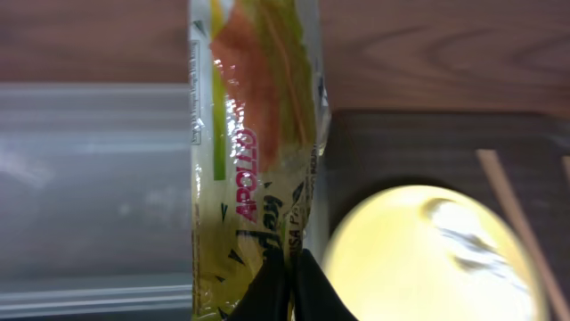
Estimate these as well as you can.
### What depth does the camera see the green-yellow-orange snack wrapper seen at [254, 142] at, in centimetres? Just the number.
9.2

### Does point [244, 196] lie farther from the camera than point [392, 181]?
No.

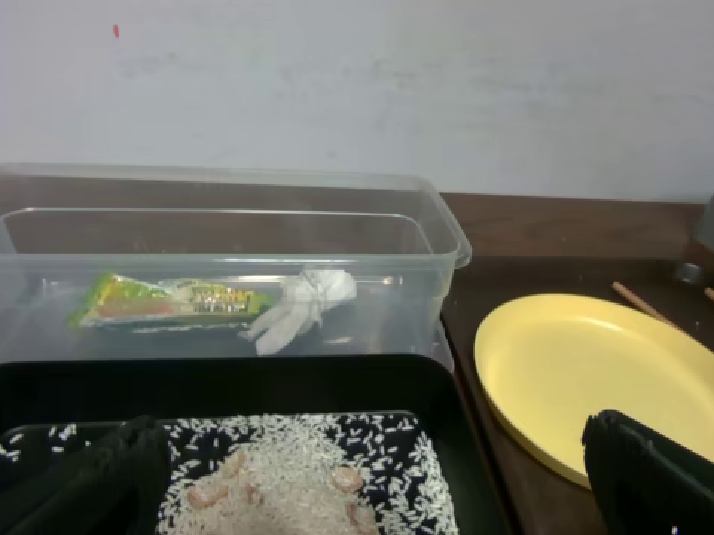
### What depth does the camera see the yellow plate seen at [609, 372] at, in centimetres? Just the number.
34.2

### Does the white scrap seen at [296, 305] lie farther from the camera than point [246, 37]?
No.

